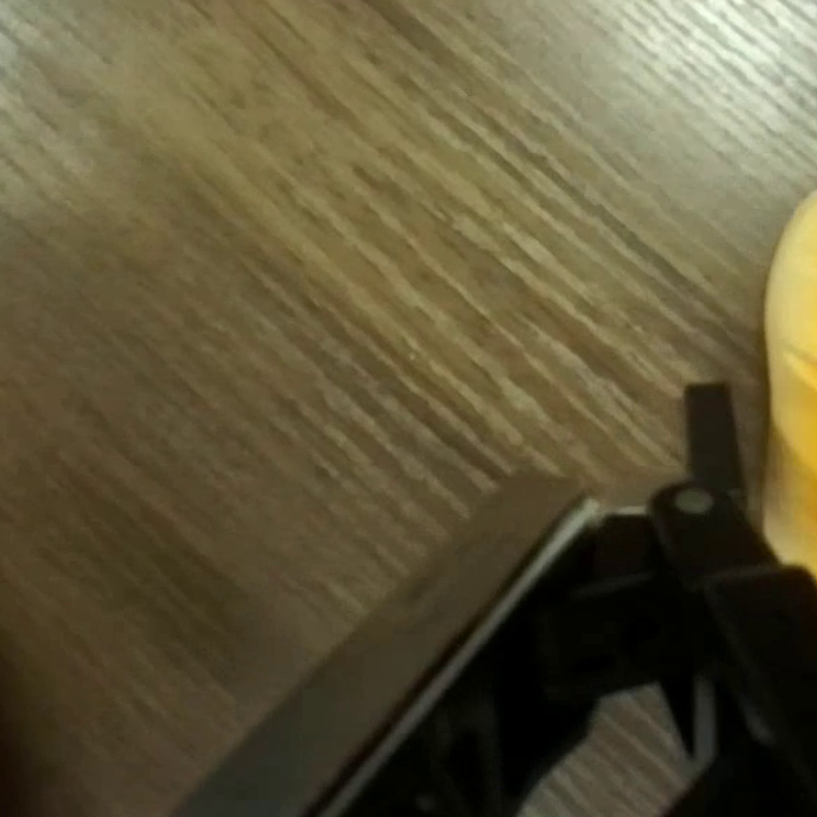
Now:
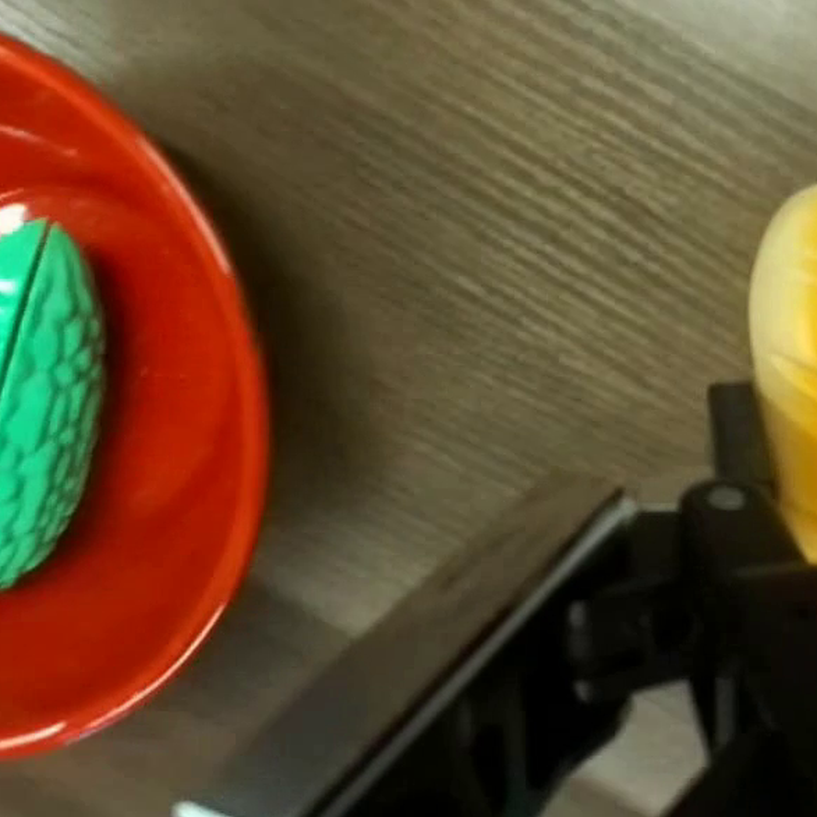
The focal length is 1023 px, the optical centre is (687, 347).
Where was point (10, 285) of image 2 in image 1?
out of view
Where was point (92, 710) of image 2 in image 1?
out of view
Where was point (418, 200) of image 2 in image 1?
[222, 678]
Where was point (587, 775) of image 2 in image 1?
on the gripper
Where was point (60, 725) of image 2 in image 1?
out of view
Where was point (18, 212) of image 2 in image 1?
out of view
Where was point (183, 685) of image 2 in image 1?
out of view
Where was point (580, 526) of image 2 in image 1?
on the gripper
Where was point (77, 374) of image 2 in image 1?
out of view
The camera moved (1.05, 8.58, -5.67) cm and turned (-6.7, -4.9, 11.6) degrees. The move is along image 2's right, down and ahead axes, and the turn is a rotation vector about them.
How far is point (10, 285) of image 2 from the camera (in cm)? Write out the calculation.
In image 1: out of view, so can't triangulate
Depth by eye ≈ 22.3 cm
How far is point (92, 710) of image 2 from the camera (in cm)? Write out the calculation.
In image 1: out of view, so can't triangulate
Depth by eye ≈ 21.5 cm
